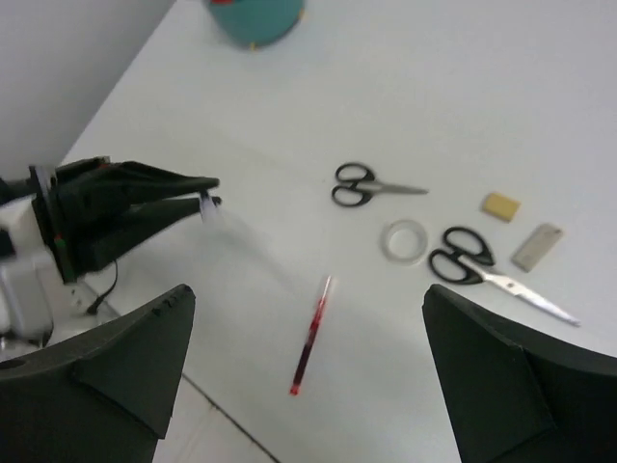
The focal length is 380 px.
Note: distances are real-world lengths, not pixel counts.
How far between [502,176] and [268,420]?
385 millimetres

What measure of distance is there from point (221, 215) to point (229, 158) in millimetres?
87

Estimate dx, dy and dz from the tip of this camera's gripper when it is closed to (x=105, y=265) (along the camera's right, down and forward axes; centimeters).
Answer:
(-13.9, -0.2, 10.7)

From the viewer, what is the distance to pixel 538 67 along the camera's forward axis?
0.45 meters

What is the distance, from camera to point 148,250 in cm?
54.6

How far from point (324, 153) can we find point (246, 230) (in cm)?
14.5

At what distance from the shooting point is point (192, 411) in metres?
0.46

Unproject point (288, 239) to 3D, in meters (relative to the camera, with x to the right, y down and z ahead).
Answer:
(-0.031, 0.007, 0.485)

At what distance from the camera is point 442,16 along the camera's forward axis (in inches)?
20.11

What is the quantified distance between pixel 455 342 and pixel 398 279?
12.63 inches

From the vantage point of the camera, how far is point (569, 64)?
442mm

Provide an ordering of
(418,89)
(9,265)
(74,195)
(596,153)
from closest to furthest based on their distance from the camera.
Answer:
(9,265) < (74,195) < (596,153) < (418,89)

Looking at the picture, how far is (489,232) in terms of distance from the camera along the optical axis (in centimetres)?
41.6

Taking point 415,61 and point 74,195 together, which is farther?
point 415,61

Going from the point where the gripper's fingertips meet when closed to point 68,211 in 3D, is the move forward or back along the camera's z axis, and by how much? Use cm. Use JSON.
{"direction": "forward", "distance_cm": 8.6}

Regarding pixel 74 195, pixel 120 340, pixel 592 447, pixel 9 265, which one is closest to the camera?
pixel 592 447

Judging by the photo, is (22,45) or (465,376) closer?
(465,376)

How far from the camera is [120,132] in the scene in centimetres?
63.2

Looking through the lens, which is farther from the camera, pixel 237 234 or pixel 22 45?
pixel 22 45

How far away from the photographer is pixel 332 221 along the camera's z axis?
47.5 centimetres

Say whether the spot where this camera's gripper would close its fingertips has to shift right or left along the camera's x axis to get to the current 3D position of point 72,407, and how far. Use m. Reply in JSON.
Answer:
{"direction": "left", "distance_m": 0.045}

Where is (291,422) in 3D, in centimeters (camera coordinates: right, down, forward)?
(-2.4, 21.0, 42.2)

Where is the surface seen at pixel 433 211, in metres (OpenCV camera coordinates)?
(0.140, -0.026, 0.441)

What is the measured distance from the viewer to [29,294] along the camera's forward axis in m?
0.19

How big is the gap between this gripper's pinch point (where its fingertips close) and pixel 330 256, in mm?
315

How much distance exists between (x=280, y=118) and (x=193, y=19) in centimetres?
28.9

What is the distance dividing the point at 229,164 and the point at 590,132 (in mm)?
446
